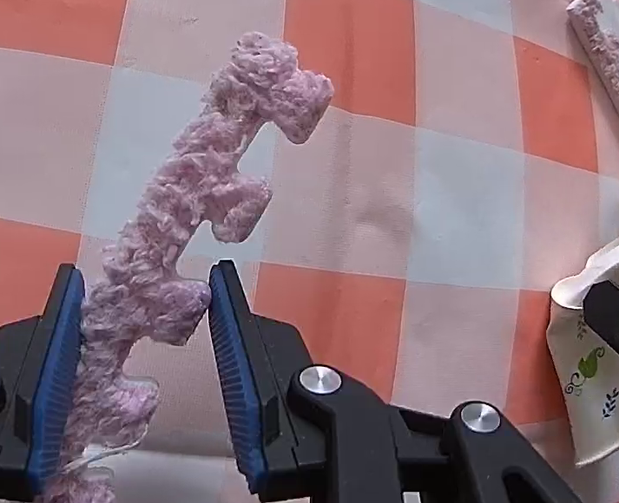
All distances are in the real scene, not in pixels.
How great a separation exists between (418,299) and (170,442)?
3.84 inches

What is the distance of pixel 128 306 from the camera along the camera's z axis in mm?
111

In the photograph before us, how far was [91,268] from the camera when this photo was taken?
0.500 ft

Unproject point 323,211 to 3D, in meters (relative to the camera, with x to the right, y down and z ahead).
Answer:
(0.005, -0.013, 0.181)

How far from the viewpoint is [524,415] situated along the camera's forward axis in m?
0.21

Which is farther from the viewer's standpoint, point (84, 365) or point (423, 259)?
point (423, 259)

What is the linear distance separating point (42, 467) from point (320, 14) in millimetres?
174

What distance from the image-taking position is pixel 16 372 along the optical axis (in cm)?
7.7

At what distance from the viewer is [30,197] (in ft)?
0.48

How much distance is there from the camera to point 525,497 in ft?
0.23

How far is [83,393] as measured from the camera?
105 mm

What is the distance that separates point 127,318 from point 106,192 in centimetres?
6.0

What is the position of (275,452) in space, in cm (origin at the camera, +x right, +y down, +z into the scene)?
(-0.3, 3.0, 7.6)

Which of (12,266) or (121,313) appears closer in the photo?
(121,313)

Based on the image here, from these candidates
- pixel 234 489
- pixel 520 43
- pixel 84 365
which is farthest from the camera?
pixel 520 43

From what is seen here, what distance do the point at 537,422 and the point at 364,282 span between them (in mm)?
111

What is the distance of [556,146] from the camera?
22.6 centimetres

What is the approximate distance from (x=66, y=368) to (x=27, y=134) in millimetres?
92

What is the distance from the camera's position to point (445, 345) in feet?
0.65

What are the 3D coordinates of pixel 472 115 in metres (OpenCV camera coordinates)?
(0.069, -0.051, 0.208)

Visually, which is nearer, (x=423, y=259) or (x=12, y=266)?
(x=12, y=266)

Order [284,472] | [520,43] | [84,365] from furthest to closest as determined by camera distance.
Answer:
[520,43] > [84,365] > [284,472]

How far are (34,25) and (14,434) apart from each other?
13.9 cm
